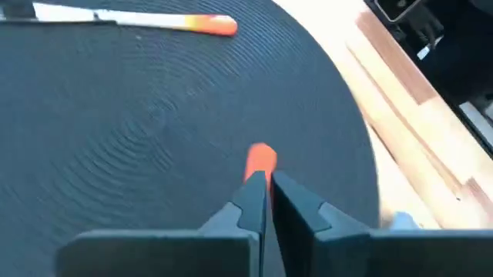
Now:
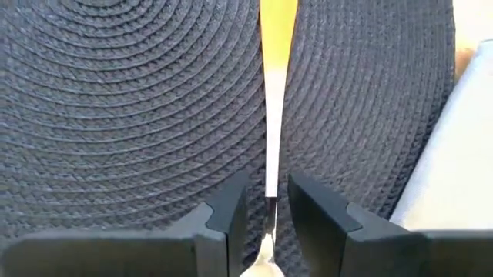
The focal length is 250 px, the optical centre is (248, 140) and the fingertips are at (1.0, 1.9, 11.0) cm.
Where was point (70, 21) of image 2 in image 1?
[119, 150]
